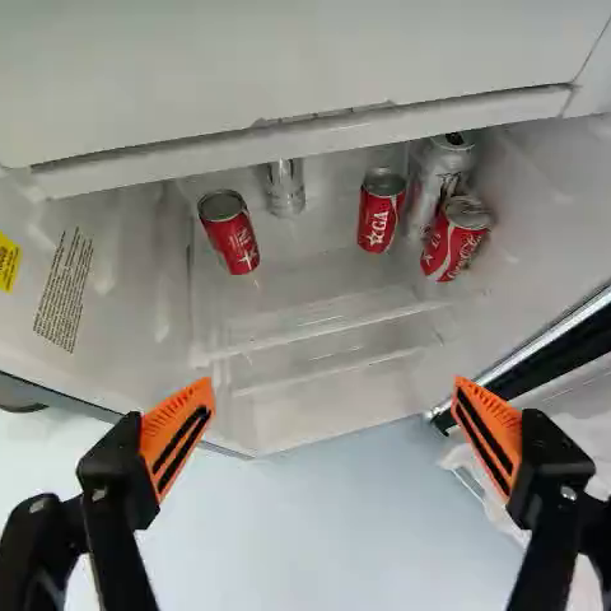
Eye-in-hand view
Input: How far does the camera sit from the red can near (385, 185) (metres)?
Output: Approximately 0.374 m.
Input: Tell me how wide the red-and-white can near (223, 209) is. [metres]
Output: 0.053 m, roughly.
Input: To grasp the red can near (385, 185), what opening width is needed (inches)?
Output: I'd say 1.9 in.
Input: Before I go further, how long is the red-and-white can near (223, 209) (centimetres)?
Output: 10.7 cm, roughly.
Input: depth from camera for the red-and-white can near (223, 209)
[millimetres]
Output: Looks like 354 mm.
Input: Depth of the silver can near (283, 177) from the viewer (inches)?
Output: That's 16.5 in.
